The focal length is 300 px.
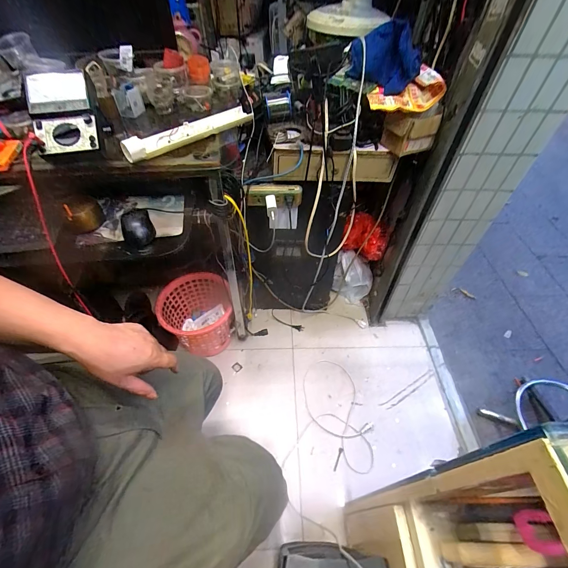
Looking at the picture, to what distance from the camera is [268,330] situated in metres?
1.300

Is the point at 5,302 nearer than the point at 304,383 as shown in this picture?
Yes

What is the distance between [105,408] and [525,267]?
233.3 cm

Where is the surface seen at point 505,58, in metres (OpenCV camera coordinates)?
(0.460, -0.468, 0.622)

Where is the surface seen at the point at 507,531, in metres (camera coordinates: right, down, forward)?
(0.309, 0.343, 0.415)

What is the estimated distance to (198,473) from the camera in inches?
18.10

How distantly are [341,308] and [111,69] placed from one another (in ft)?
3.698

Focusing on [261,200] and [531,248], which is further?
[531,248]

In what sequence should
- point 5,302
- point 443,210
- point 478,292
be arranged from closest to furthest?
point 5,302 → point 443,210 → point 478,292

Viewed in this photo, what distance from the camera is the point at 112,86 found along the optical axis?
756 mm

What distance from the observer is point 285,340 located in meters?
1.273

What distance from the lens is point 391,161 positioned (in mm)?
808

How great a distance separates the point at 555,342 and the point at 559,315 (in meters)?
0.229

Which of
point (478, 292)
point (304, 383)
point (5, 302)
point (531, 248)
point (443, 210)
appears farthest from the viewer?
point (531, 248)

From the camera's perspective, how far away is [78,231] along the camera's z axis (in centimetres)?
65.8

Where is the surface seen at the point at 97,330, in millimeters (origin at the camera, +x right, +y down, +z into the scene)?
(-264, 65, 424)

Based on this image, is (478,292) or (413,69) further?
(478,292)

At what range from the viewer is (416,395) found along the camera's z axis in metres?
1.145

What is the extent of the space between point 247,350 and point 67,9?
110.3 centimetres

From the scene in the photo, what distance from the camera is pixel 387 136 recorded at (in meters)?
0.758

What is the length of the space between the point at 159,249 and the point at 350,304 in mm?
936

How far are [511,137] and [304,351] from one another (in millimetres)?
946

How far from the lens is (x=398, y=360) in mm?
1248
